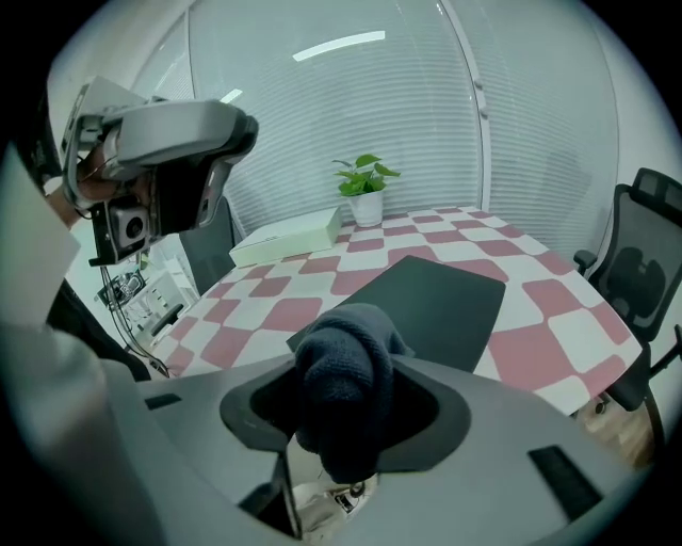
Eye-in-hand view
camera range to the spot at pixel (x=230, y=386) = 5.0cm
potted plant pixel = (x=364, y=189)
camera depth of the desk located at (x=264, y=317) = 22.4cm
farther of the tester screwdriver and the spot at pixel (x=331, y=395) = Tester screwdriver not visible
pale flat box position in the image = (x=286, y=238)
